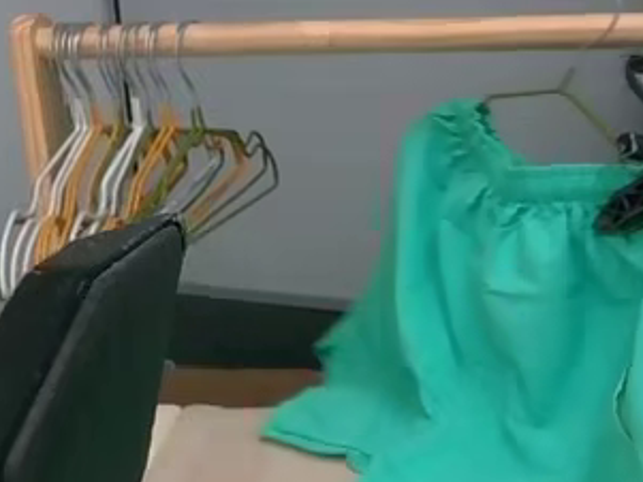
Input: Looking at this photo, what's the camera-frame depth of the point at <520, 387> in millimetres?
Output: The camera is separated from the point at <520, 387> by 583 mm.
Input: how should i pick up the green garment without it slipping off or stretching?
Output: lift it by its hanger
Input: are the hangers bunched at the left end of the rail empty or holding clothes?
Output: they're empty, with no clothes on them.
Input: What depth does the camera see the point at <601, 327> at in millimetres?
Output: The point at <601, 327> has a depth from the camera of 549 mm.
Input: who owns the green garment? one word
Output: unknown
